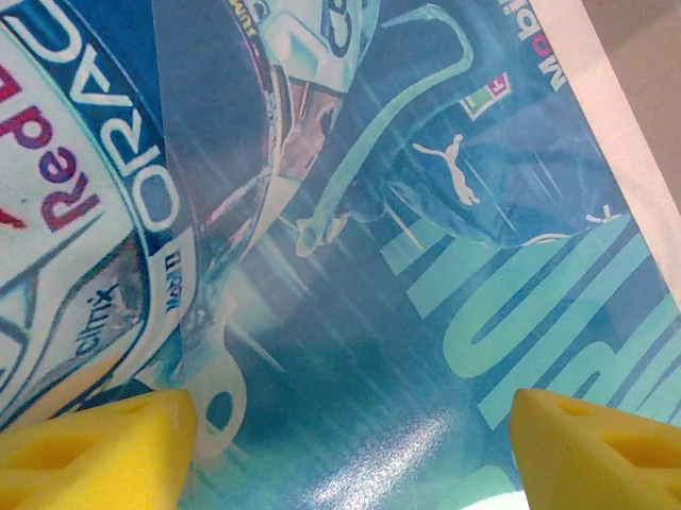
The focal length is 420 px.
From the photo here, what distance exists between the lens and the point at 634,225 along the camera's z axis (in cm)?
16.0

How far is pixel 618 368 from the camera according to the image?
0.15 m

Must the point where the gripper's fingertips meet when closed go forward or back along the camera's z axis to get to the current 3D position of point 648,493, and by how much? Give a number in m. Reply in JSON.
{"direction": "back", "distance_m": 0.039}

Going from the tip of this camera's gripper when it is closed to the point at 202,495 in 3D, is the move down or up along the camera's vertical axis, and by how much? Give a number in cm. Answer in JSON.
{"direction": "down", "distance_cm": 2.0}

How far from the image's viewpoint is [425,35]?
12.6 cm

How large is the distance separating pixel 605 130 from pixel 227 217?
5.67 inches

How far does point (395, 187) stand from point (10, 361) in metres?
0.10

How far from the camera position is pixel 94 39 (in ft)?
0.30

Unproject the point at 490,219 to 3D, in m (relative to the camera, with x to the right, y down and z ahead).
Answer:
(0.046, -0.011, 0.132)

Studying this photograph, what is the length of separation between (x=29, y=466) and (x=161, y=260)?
44mm

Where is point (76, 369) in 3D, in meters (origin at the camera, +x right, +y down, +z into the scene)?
(-0.056, 0.024, 0.087)

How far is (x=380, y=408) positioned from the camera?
11.3cm

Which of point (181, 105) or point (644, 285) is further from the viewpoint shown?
point (644, 285)

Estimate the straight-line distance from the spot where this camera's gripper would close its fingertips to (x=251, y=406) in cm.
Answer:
2.5

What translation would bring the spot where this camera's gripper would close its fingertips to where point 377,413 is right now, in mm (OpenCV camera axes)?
(7, 8, 20)

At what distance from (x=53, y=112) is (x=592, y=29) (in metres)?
0.18

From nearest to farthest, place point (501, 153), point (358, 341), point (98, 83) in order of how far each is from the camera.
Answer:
point (98, 83), point (358, 341), point (501, 153)

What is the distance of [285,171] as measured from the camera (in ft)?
0.35

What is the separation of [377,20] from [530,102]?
0.06 metres

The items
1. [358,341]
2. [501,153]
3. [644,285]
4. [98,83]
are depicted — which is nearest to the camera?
[98,83]

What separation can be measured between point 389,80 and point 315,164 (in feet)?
0.12

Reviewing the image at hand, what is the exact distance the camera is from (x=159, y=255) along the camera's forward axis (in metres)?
0.09

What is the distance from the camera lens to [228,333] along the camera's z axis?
0.324ft

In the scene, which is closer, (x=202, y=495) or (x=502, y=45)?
(x=202, y=495)

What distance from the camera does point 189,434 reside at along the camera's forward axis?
9.2 cm

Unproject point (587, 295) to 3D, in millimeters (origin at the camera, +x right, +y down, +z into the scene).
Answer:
(86, 14, 147)

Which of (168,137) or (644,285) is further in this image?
(644,285)
